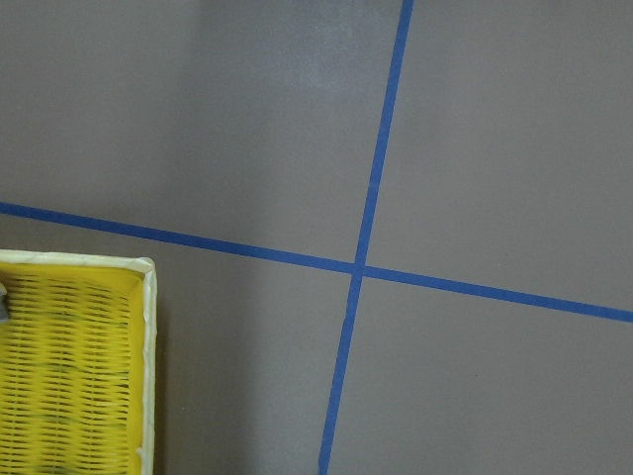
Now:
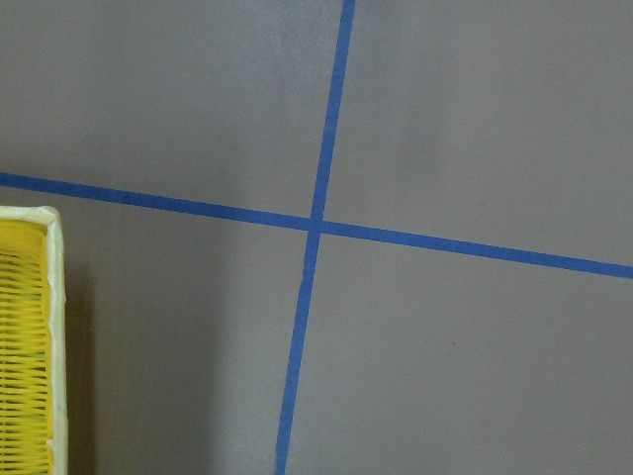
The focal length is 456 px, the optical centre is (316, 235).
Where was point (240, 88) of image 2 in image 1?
[298, 149]
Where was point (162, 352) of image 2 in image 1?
[224, 375]
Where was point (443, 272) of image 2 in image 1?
[469, 313]
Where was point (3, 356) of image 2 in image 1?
[93, 374]
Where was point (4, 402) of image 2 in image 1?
[92, 412]
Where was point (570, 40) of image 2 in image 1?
[589, 110]
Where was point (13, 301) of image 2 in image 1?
[103, 328]
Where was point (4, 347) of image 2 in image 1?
[94, 367]
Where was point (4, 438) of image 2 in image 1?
[91, 443]
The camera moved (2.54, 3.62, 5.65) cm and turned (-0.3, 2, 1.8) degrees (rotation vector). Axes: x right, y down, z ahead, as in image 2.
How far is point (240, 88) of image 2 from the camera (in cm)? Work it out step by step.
Same point in image 1: (298, 149)
Lens distortion: small
Corrected for the turn = (298, 149) rotated by (0.3, -2, -1.8) degrees = (279, 147)
Disparity in y = 147 - 88 = 59 px
Pixels from centre = 147 - 235 = -88 px
Depth = (focal length · move down - pixels from centre · move ahead) / disparity = (456 · 3.62 - (-88) · 5.65) / 59 = (1650.72 - (-497.2)) / 59 = 2147.92 / 59 = 36.4 cm
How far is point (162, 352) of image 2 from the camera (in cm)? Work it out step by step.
Same point in image 1: (224, 375)
Lens distortion: small
Corrected for the turn = (224, 375) rotated by (0.3, -2, -1.8) degrees = (212, 377)
Disparity in x = 212 - 162 = 50 px
Pixels from centre = 212 - 316 = -104 px
Depth = (focal length · move right - pixels from centre · move ahead) / disparity = (456 · 2.54 - (-104) · 5.65) / 50 = (1158.24 - (-587.6)) / 50 = 1745.84 / 50 = 34.9 cm
